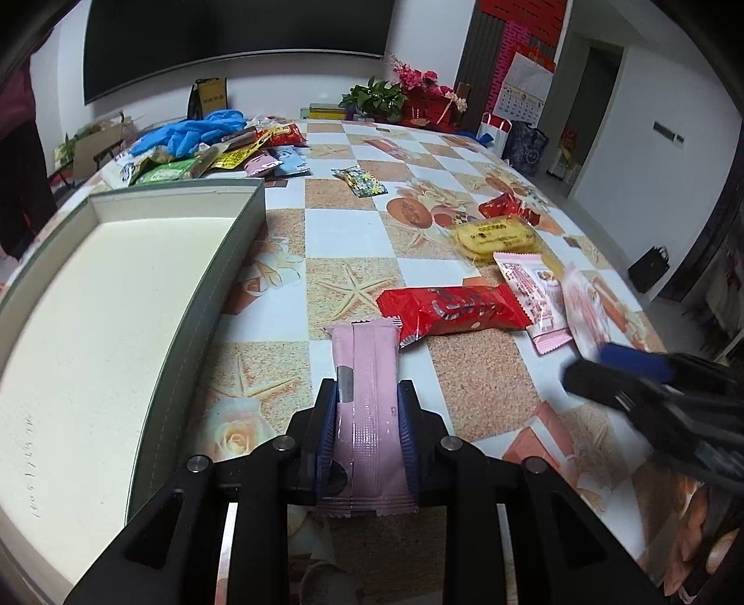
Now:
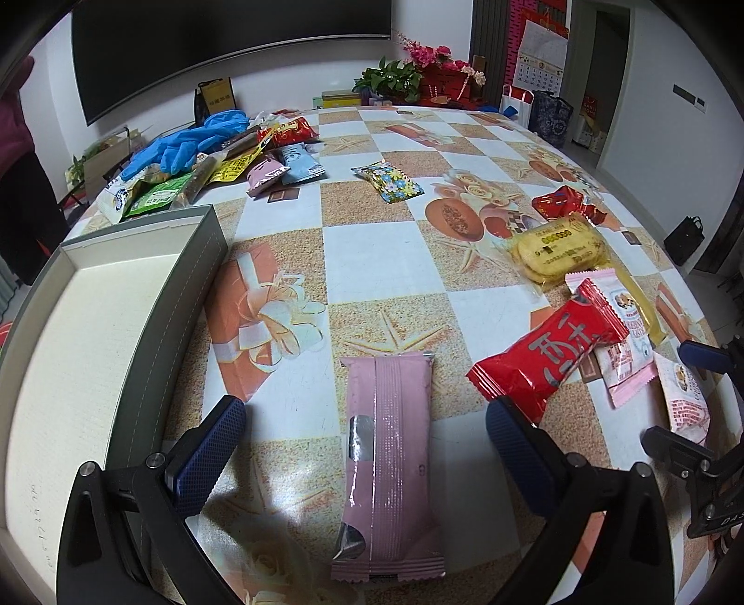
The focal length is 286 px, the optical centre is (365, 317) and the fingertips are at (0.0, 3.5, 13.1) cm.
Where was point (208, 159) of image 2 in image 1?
[211, 148]
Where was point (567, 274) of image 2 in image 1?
[495, 252]
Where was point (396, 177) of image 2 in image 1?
[367, 178]
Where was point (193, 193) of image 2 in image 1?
[198, 174]
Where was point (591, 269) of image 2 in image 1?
[519, 253]
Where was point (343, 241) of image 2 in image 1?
[320, 219]
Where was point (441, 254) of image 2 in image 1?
[395, 234]
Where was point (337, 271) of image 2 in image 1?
[314, 238]
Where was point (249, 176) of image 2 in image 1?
[247, 166]
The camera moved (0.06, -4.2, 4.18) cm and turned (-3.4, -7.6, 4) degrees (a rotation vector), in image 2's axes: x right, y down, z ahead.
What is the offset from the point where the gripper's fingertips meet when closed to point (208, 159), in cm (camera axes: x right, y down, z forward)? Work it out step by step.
In image 1: (211, 148)
Lens distortion: too large to triangulate
Depth ≈ 22.5 cm
Right of the camera ≈ -15.9 cm
Down from the camera ≈ -16.0 cm
Offset = (right, down, depth) - fingertips = (-15.9, -16.0, 22.5) - (0.0, 3.5, 13.1) = (-15.9, -19.5, 9.4) cm
If I closed now, would that point be between the fingertips? no
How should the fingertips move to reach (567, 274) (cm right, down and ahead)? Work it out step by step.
In image 1: (495, 252)
Lens distortion: large, but it mostly cancels out here
Without the rotation = (495, 252) rotated by (3.4, 7.6, -4) degrees = (541, 217)
Shift in y = 217 - 274 = -57 px
Pixels from centre = 217 - 317 = -100 px
Depth = (focal length * move down - pixels from centre * move ahead) / shift = (286 * (-4.2) - (-100) * 4.18) / (-57) = (-1201.2 - (-418)) / (-57) = -783.2 / (-57) = 13.7 cm
Right of the camera ≈ 11.9 cm
Down from the camera ≈ -2.5 cm
Offset = (right, down, depth) - fingertips = (11.9, -2.5, 13.7) - (0.0, 3.5, 13.1) = (11.9, -6.0, 0.6) cm
If I closed now, would that point be between the fingertips? no
